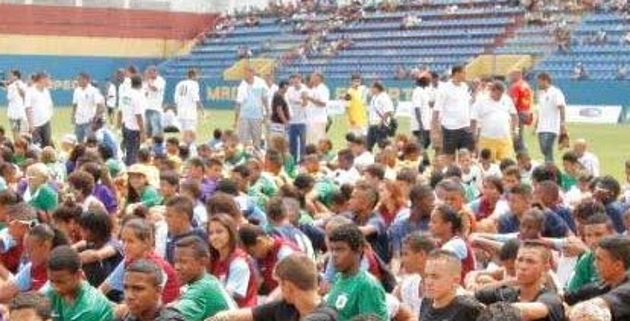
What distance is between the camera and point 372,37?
172 ft

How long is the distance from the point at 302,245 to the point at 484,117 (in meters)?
9.37

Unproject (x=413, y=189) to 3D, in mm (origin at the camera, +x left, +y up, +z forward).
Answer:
(-799, -237, 10780)

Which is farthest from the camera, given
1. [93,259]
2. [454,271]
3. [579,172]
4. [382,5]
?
[382,5]

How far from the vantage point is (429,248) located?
840cm

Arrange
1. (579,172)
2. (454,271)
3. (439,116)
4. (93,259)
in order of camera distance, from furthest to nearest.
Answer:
1. (439,116)
2. (579,172)
3. (93,259)
4. (454,271)

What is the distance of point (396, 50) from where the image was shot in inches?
1971

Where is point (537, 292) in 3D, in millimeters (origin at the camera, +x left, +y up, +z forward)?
(-1260, -751, 7522)

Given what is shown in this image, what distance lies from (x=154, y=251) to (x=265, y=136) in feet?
41.9

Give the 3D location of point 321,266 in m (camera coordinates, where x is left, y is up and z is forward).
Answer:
(-0.05, -0.82, 10.09)

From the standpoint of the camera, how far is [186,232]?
30.9ft

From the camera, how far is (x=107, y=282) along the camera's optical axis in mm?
8782

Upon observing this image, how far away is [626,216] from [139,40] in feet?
164

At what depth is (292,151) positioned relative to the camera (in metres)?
21.5

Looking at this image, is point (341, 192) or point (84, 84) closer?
point (341, 192)

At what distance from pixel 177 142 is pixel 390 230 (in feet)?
23.0

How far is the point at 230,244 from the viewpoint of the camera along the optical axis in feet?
28.2

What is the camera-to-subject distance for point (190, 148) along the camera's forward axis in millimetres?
18016

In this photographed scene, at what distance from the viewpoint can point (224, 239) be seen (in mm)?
8532

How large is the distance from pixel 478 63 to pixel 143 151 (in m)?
31.3

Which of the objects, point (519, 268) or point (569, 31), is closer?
point (519, 268)

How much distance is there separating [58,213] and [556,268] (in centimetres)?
374

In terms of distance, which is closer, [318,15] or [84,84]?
[84,84]
